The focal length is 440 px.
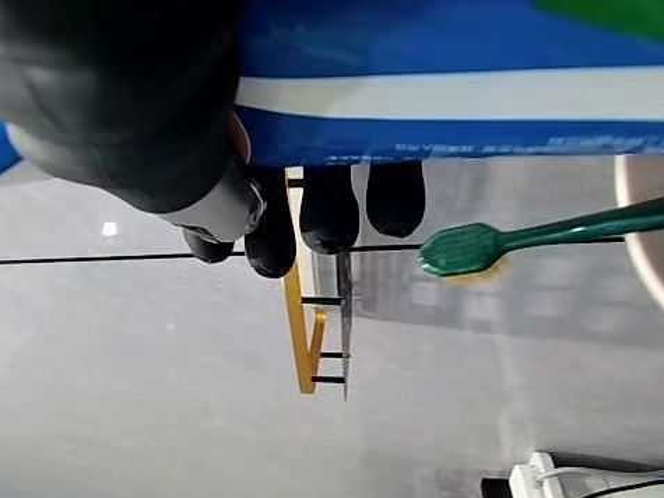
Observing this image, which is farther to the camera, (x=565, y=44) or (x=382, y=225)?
(x=382, y=225)

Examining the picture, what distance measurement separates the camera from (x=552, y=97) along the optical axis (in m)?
0.085

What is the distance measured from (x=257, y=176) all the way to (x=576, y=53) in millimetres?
58

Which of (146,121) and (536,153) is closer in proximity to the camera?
(146,121)

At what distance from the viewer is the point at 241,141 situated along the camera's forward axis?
0.272 feet

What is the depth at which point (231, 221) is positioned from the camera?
8.9 centimetres

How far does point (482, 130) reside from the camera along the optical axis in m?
0.085

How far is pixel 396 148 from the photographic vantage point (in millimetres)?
83

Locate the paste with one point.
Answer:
[478, 63]

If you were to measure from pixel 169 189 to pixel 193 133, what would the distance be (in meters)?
0.010

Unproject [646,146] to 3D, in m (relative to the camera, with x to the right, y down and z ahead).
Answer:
(0.056, -0.018, 0.087)

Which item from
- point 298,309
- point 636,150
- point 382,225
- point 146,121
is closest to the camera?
point 146,121

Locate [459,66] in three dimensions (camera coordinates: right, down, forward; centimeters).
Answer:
(1.9, -2.8, 7.4)

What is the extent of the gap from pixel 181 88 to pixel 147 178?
15 mm

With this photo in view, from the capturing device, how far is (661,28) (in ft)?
0.230

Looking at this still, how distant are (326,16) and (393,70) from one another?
0.043 ft

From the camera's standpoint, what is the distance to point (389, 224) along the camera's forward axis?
0.141 meters

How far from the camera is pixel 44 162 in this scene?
2.53 inches

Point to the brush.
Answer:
[593, 225]
